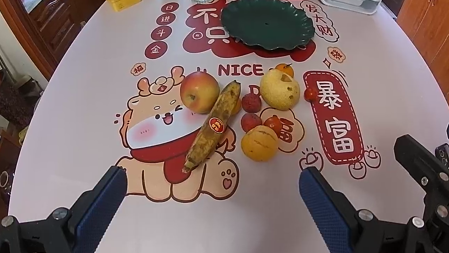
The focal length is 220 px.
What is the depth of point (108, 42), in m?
0.523
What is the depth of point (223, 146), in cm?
34.3
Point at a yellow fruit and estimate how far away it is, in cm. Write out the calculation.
Position in the image: (259, 144)
Edge pixels: (247, 156), (273, 130)
Apparent span = √((273 − 247)² + (156 − 130)²) = 37 px
Real span ≈ 5.2 cm
Distance from the camera = focal length × real span / apparent span = 220 × 5.2 / 37 = 30.9 cm
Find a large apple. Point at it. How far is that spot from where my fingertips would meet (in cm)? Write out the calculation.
Where the fingertips would meet: at (210, 165), depth ≈ 13.1 cm
Large apple: at (199, 87), depth ≈ 34.2 cm
Forward = object depth − fingertip depth = 34.2 − 13.1 = 21.1 cm
Right of the fingertips ≈ -1.8 cm
Down from the fingertips ≈ -6.9 cm
Total distance = √(forward² + right² + down²) = √(21.1² + (-1.8)² + (-6.9)²) = 22.3 cm
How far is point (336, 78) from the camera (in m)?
0.408
